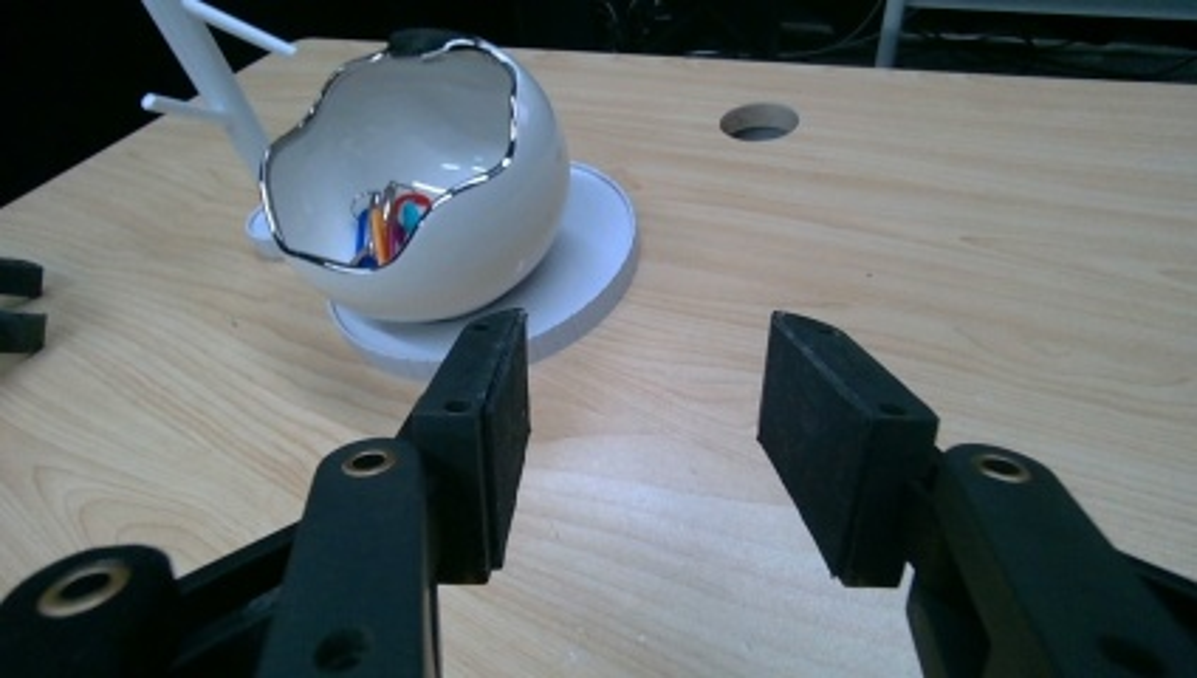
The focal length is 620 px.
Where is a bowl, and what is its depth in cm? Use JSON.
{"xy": [413, 185], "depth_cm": 32.2}
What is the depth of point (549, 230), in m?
0.267
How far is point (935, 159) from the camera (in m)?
0.340
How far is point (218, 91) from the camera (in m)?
0.322
